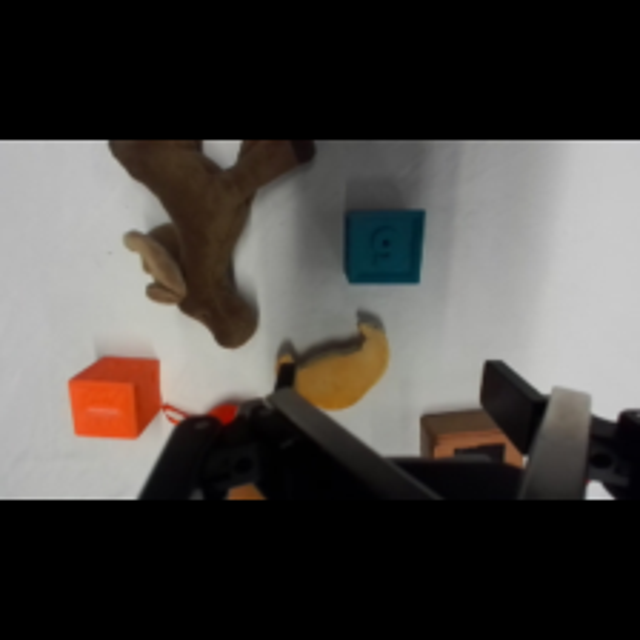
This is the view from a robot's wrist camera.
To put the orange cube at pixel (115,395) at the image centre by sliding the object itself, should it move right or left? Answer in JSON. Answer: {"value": "right"}
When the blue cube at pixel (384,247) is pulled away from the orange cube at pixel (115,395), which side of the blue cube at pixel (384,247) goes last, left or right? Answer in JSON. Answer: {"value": "left"}
